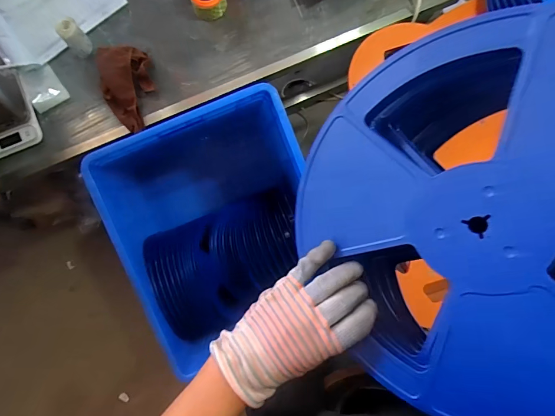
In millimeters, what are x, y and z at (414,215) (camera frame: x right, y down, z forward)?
(118, 7, 308)

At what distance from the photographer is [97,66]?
79.4 centimetres

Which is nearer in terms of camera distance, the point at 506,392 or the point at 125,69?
the point at 506,392

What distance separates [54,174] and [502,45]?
1.06 meters

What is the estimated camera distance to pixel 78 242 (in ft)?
3.83

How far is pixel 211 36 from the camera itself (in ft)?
2.80

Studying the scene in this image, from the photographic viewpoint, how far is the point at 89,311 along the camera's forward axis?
46.54 inches

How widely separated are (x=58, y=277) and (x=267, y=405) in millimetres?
1063

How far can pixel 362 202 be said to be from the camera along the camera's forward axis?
13.23 inches

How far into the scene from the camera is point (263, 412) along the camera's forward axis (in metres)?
0.39

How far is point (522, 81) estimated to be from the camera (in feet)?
0.88

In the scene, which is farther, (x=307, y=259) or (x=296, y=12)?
(x=296, y=12)

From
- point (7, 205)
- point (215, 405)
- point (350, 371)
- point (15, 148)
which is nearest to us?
point (215, 405)

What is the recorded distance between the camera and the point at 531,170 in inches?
10.46

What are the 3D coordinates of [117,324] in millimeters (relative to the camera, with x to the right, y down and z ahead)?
(-596, 433, 1216)

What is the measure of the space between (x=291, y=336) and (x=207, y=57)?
75.9cm

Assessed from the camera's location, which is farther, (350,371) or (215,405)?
(350,371)

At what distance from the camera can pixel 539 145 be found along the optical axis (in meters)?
0.26

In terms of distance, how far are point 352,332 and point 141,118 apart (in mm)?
713

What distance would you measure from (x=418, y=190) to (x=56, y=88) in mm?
867

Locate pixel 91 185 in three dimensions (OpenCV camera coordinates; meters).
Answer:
(-0.417, -0.051, 0.727)

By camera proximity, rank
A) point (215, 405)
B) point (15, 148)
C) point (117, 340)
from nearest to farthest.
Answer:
point (215, 405)
point (15, 148)
point (117, 340)

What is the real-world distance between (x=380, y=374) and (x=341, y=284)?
0.284 feet
